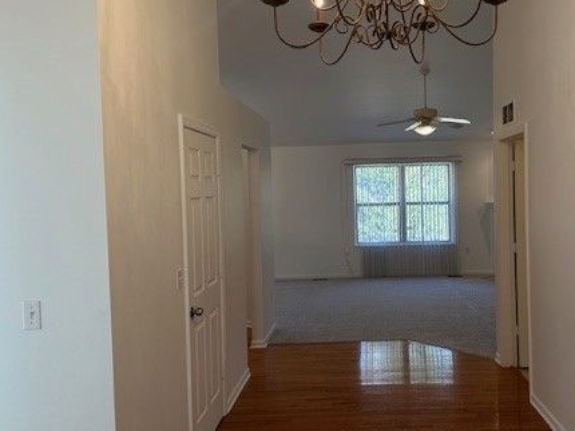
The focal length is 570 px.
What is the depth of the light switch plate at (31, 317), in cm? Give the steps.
Edges: (32, 299), (33, 331)
Physical size: about 11.8 cm
Size in the image = sqrt((33 - 32)^2 + (331 - 299)^2) = 32 px
Distance = focal length * physical size / size in the image = 570 * 11.8 / 32 = 210.2 cm
